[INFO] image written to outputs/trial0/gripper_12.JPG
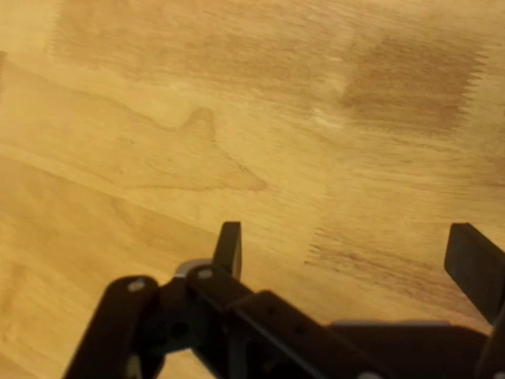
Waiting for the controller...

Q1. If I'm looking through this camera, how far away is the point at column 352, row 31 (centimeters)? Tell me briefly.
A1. 19.3 cm, roughly.

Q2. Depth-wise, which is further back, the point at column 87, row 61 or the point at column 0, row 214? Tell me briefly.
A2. I'd go with the point at column 0, row 214.

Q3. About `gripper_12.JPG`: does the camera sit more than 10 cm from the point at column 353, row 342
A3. nope

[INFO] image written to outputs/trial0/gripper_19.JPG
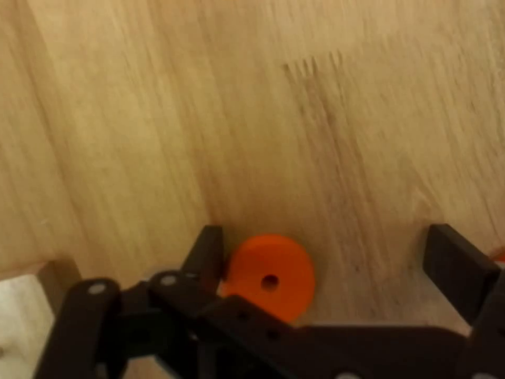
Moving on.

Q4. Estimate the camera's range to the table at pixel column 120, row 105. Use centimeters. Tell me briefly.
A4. I'd estimate 13.9 cm.

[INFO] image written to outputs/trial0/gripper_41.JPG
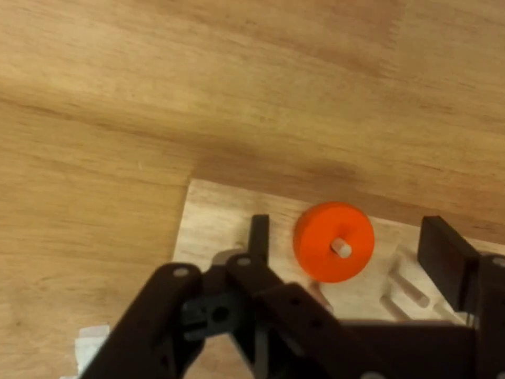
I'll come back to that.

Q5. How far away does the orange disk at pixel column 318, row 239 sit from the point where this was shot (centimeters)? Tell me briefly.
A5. I'd say 16.0 cm.

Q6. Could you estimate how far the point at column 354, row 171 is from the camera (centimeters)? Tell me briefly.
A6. 18.2 cm from the camera.

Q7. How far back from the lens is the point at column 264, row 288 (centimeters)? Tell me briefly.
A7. I'd estimate 10.6 cm.

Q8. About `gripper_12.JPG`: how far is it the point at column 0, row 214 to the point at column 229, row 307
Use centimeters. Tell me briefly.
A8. About 28.9 cm.

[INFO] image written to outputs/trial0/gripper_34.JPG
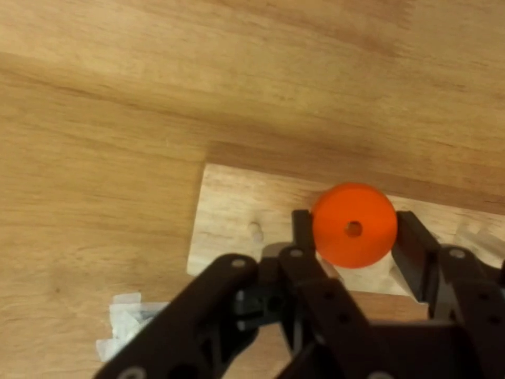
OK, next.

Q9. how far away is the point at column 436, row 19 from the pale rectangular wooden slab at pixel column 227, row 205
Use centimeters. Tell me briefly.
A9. Best guess: 13.2 cm.

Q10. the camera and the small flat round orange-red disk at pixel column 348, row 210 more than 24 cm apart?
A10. nope

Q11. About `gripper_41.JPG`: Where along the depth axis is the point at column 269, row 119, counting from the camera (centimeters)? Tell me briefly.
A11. The point at column 269, row 119 sits about 16.9 cm away.

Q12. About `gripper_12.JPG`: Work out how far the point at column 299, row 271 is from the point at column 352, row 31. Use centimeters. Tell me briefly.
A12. Roughly 12.7 cm in a straight line.

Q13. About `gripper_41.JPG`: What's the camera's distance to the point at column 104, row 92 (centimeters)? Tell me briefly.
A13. Around 15.5 cm.

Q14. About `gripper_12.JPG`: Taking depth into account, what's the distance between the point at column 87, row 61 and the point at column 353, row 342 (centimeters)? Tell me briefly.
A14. It's about 25.9 cm.

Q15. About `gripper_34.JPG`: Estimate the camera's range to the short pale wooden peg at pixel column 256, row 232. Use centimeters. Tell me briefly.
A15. Roughly 17.7 cm.

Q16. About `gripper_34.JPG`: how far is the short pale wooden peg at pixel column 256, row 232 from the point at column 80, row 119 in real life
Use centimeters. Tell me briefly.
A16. About 8.8 cm.

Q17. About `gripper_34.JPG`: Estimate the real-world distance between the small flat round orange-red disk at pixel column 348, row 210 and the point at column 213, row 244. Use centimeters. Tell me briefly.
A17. I'd say 6.3 cm.

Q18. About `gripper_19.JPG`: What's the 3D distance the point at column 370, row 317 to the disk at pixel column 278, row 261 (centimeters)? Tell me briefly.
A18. The distance is about 5.3 cm.

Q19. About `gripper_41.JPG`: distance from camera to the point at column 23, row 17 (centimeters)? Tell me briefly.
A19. The camera is 14.5 cm from the point at column 23, row 17.

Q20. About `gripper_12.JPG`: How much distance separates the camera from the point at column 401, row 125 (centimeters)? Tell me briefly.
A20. Around 18.4 cm.

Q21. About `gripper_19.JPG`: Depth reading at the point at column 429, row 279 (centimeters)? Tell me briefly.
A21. Approximately 16.2 cm.

